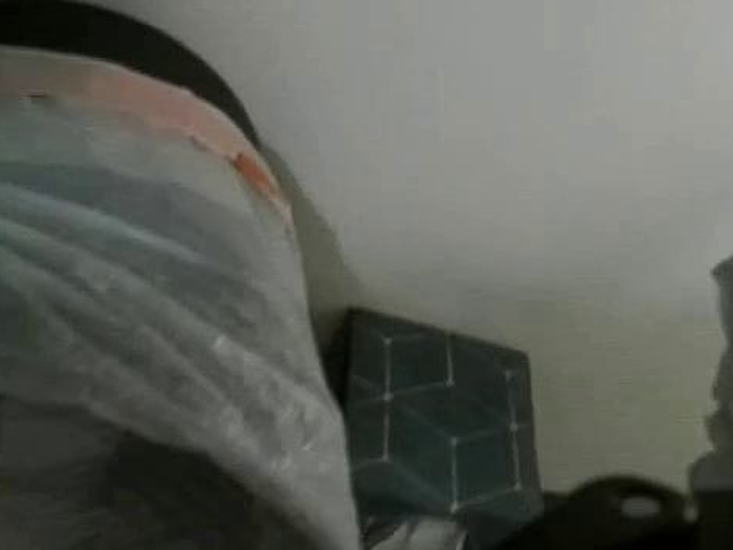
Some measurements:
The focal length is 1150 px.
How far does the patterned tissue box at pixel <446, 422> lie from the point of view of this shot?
~66.2 centimeters.
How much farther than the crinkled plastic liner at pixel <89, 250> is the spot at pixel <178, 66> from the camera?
~17.4 centimeters.
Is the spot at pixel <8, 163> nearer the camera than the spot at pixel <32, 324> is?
No.
